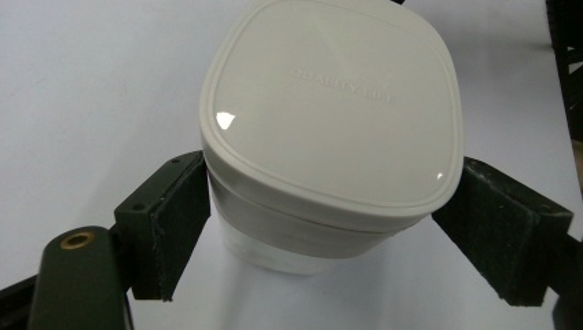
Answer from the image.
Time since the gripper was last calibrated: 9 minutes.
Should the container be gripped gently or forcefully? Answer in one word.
Gently
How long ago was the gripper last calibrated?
The gripper was last calibrated 9 minutes ago.
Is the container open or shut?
Shut, with its lid on
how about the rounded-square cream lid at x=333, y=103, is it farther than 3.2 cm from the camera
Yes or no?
yes
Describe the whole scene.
Two dark gripper fingers are on either side of a white container with a rounded-square lid. The lid is glossy and has faint raised lettering on it. The container is above a plain pale surface, with some dark objects at the right edge of the view.
